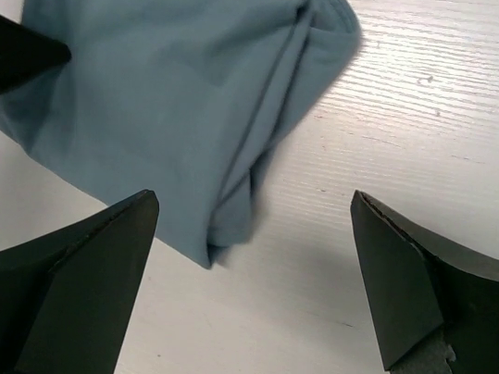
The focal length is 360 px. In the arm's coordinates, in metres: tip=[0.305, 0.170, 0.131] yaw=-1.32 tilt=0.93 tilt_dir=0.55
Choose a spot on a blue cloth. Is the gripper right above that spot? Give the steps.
Blue cloth: pixel (205, 41)
Where the gripper would land: (320, 181)
Error right in the image ≈ -0.086 m
Error up in the image ≈ 0.105 m
Image right, in the arm's axes = (cos(yaw), sin(yaw)) = (cos(-1.32), sin(-1.32)) = (0.248, -0.969)
Image up, in the arm's axes = (-sin(yaw), cos(yaw)) = (0.969, 0.248)
Move = error right * image right + error up * image up = -0.086 * (0.248, -0.969) + 0.105 * (0.969, 0.248) = (0.080, 0.109) m
Target = tip + move = (0.305, 0.170) + (0.080, 0.109) = (0.385, 0.279) m
Distance to move = sqrt(0.080^2 + 0.109^2) = 0.135 m
Lined up (within 0.02 m)? 0.135 >= 0.02, so no
